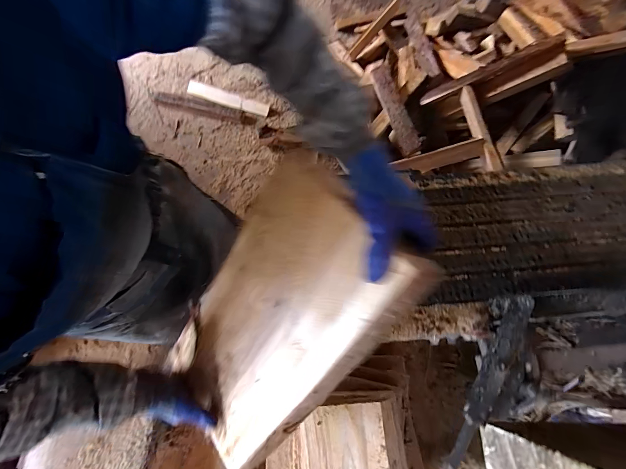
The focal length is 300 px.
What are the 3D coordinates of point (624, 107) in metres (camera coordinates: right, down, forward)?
(1.338, -0.548, 1.277)

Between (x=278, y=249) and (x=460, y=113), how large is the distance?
1455 mm

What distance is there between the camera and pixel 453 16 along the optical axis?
1.65 metres

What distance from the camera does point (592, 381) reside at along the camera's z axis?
854 millimetres

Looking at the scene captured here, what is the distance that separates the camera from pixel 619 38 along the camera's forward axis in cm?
109.2

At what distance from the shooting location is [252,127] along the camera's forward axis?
1669 mm

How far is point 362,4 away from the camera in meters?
2.06

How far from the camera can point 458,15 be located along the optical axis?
1642 millimetres

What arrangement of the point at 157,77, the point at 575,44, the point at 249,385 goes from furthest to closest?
the point at 157,77
the point at 575,44
the point at 249,385

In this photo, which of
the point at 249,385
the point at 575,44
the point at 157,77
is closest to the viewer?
the point at 249,385

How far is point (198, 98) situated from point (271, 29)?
1.63 m

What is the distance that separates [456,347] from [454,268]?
91.1 centimetres

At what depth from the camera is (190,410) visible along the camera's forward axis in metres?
0.51

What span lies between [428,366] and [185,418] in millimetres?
1002

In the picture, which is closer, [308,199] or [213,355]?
[308,199]

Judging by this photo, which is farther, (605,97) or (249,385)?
(605,97)

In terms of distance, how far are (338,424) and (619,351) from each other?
0.51 metres

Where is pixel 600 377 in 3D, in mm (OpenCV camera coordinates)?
(814, 405, 842)

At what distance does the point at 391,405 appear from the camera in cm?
67.7

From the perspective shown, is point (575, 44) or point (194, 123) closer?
point (575, 44)

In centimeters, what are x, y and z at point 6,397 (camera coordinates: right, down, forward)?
(-35.8, 19.0, 34.7)

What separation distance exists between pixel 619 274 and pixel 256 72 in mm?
1921

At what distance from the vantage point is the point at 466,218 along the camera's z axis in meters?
0.58
